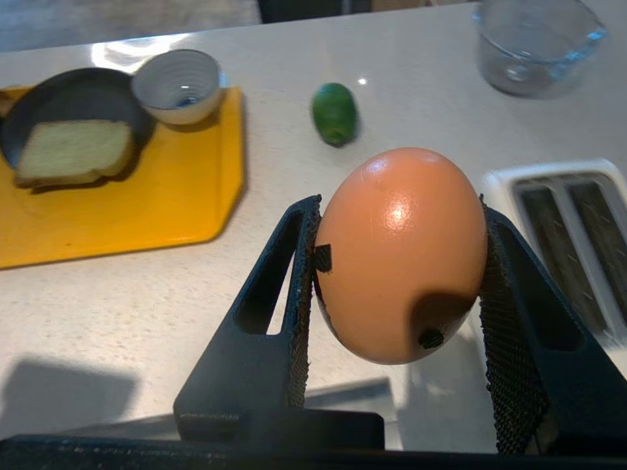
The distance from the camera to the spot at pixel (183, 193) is 22.3 in.
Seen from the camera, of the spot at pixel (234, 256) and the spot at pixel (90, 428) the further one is the spot at pixel (234, 256).
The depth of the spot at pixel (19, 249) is 21.2 in.
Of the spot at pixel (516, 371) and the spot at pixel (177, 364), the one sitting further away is the spot at pixel (177, 364).
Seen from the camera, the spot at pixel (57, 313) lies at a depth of 19.8 in.
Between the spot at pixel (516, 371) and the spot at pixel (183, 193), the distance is 21.0 in.
